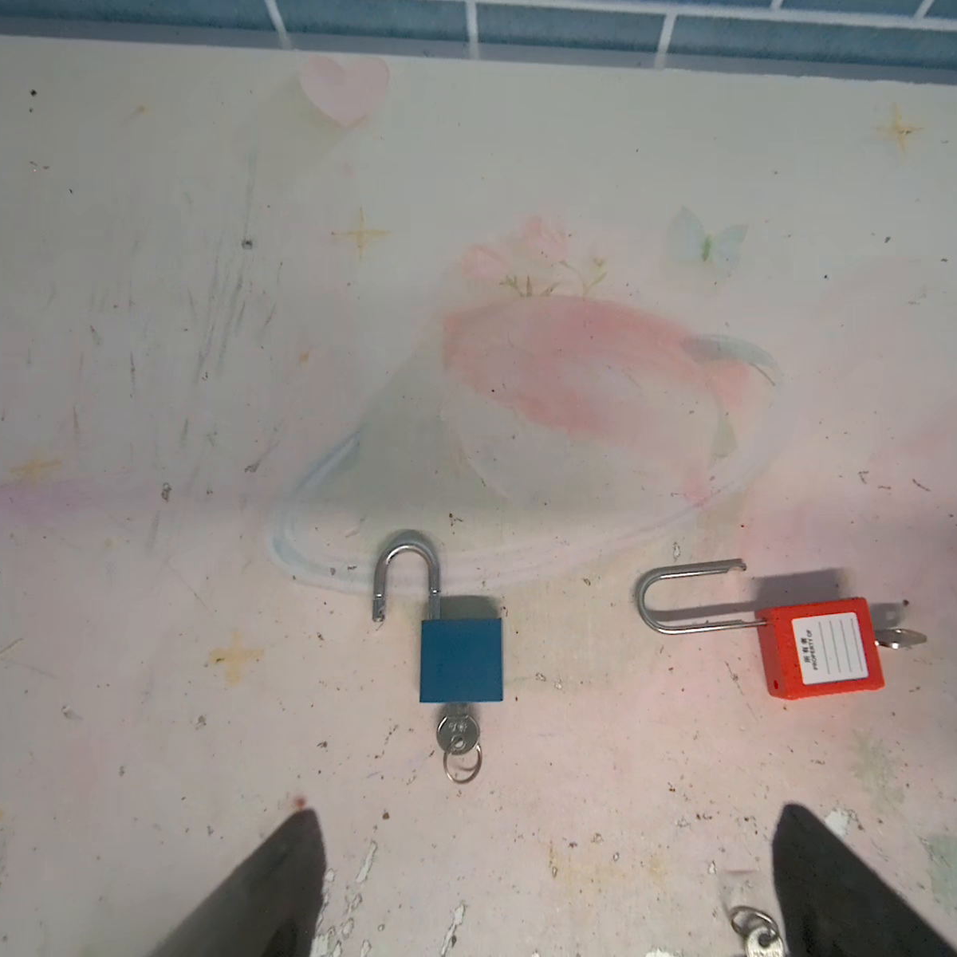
1. Seen from the camera, is the motion right or left when the hand shifts sideways from where the red padlock seen at [821, 643] is to where the blue padlock seen at [460, 643] is?
left
2. If the photo were flipped horizontally, which side would the red padlock seen at [821, 643] be on, left or right?
left
